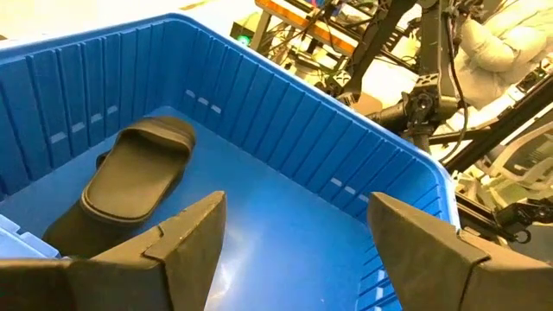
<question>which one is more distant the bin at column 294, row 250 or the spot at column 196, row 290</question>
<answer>bin at column 294, row 250</answer>
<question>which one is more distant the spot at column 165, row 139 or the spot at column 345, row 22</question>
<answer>spot at column 345, row 22</answer>
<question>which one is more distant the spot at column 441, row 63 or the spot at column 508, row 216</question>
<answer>spot at column 508, row 216</answer>
